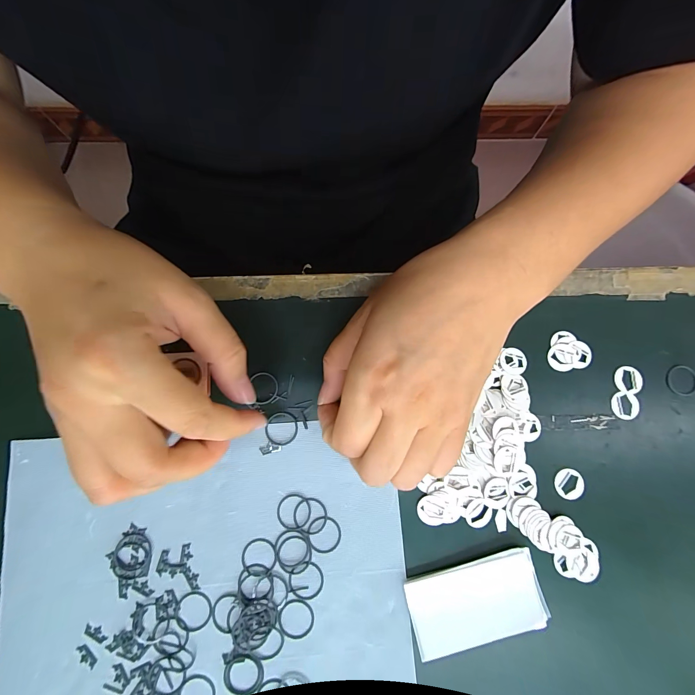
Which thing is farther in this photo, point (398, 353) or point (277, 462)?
point (277, 462)

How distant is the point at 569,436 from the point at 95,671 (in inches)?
12.32

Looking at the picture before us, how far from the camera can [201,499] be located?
20.4 cm

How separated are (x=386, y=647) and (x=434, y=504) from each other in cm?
8.4

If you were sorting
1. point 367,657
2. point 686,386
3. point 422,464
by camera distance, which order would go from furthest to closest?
point 686,386 → point 367,657 → point 422,464

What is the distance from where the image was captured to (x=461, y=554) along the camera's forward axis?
0.203m

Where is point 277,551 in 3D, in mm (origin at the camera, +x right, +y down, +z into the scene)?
(-42, 123, 199)

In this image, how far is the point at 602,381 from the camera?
0.727 ft

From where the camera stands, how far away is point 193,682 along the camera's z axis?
0.188 metres

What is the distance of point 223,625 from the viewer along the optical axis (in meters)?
0.193

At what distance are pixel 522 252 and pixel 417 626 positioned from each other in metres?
0.214

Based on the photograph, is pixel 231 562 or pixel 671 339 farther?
pixel 671 339

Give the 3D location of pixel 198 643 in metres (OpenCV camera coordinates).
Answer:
(-0.086, 0.170, 0.191)

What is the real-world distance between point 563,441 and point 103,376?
0.251m

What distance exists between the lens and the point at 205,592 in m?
0.195

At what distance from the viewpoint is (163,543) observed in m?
0.199

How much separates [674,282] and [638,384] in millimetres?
79

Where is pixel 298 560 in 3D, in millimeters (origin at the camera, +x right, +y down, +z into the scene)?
(-29, 128, 199)

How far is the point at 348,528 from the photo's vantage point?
20.2 cm

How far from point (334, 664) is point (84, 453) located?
0.584 ft

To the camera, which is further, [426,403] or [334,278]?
[334,278]

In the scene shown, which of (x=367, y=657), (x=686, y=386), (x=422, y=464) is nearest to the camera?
(x=422, y=464)

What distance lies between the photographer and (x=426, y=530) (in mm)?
203
